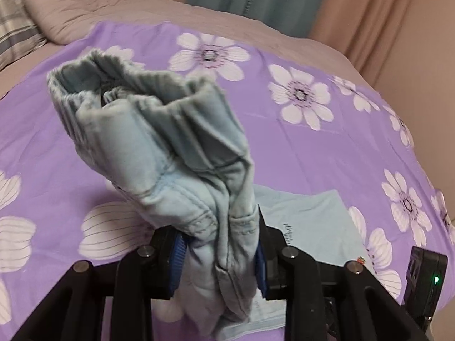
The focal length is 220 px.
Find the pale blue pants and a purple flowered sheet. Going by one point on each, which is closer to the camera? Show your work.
Pale blue pants: pixel (163, 150), depth ≈ 8.4 cm
Purple flowered sheet: pixel (345, 150), depth ≈ 49.7 cm
Comparison: 8.4 < 49.7
Answer: pale blue pants
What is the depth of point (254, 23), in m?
1.056
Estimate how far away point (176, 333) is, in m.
0.158
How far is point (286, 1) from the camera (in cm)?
106.8
